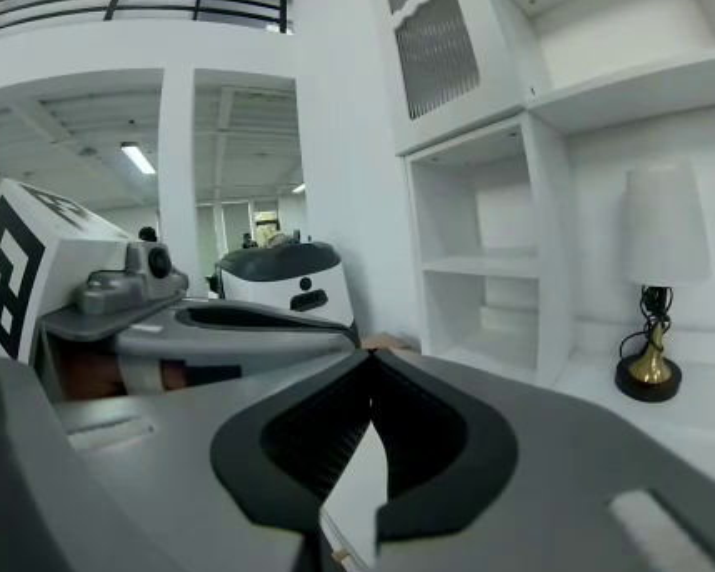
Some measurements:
<question>The spot at pixel <152, 169> — depth? I need it in centimeters. Round it. Leave out the unit.</question>
<answer>282</answer>
<question>The spot at pixel <282, 240> — depth? I need it in centimeters. Round it. Leave out the unit.</question>
<answer>103</answer>
<question>The spot at pixel <290, 224> — depth? I need it in centimeters. Round it. Leave out the unit.</question>
<answer>503</answer>
<question>The spot at pixel <239, 145> — depth? I need it in centimeters. Round it. Leave out the unit.</question>
<answer>303</answer>
<question>The spot at pixel <227, 32> — depth? I need it in centimeters. Round it. Leave out the unit.</question>
<answer>117</answer>
